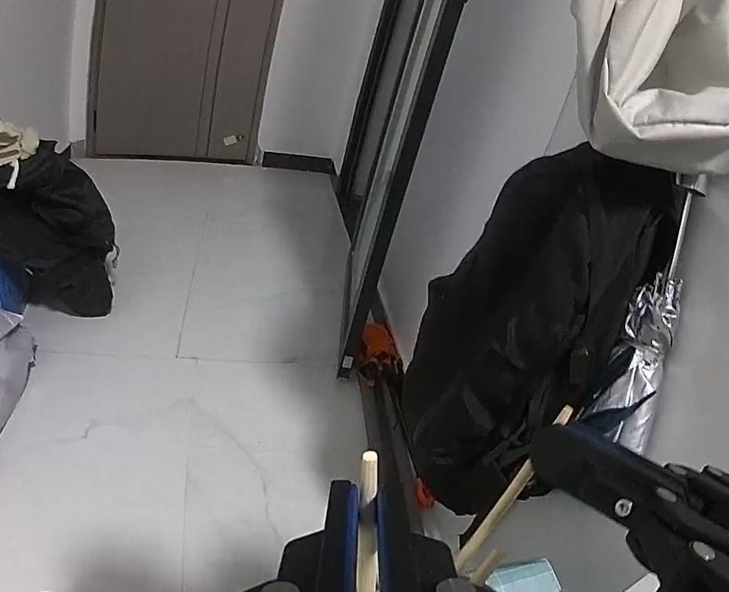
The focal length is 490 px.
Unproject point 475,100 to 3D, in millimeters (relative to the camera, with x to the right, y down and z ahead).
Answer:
(211, -386, 883)

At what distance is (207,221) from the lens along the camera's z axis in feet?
5.613

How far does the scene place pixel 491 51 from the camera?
825mm

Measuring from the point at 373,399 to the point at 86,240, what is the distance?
31.21 inches

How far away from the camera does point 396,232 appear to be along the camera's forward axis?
4.156 feet

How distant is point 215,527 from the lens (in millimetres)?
759

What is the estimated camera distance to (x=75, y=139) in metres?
2.001

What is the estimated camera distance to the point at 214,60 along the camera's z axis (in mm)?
1989

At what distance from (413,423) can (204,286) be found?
0.932 metres

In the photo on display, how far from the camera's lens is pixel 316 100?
2187 millimetres

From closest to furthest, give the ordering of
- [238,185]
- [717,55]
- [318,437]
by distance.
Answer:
[717,55], [318,437], [238,185]

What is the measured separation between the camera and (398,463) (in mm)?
962

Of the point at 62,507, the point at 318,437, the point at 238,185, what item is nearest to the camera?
the point at 62,507

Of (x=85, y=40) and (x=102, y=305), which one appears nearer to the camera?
(x=102, y=305)

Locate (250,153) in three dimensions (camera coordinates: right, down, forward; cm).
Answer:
(-55.1, -71.1, 229.3)

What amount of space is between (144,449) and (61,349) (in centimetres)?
39.0

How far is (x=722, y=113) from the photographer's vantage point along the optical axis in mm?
282

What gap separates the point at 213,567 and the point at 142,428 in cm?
34.1

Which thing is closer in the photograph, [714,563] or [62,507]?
[714,563]

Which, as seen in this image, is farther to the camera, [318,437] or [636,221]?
[318,437]

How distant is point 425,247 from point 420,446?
603 millimetres

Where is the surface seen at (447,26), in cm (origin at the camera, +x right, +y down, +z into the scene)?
(13.6, -46.0, 72.5)

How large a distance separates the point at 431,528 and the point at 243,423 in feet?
1.459
